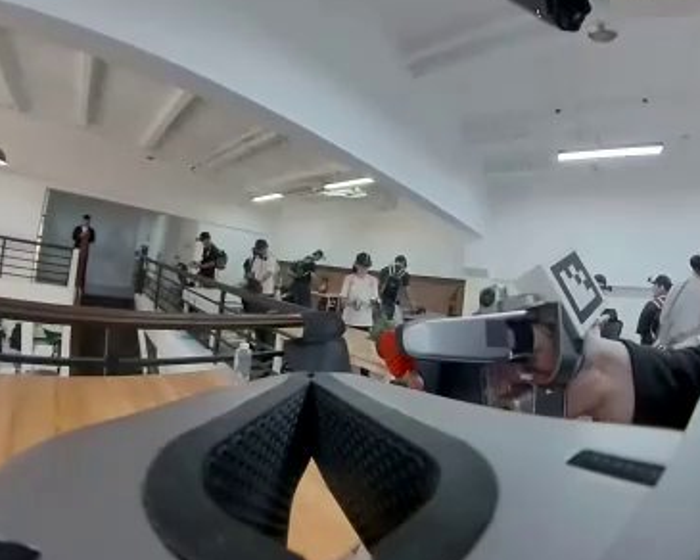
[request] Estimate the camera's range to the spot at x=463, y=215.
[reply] About 3.23 meters
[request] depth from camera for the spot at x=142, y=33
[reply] About 0.70 meters
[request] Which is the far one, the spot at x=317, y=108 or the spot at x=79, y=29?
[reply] The spot at x=317, y=108
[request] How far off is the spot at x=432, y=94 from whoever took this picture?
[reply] About 2.53 meters
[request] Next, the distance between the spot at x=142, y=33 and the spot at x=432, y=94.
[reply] About 2.61 meters
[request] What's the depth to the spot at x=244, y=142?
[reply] About 4.00 meters
